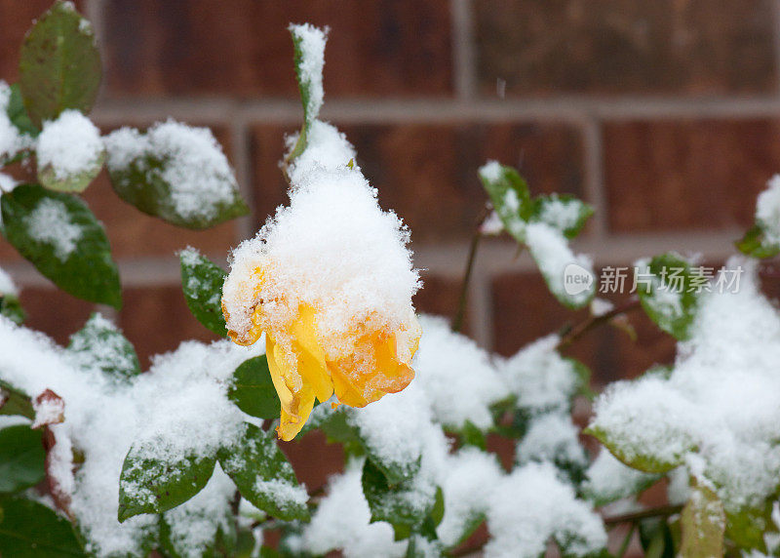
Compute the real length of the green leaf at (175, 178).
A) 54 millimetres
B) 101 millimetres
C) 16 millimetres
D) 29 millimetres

A

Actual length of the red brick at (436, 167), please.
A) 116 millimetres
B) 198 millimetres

B

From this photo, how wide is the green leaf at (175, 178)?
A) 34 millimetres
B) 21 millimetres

A

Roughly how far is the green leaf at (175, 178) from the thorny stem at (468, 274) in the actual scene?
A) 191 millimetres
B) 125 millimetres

B

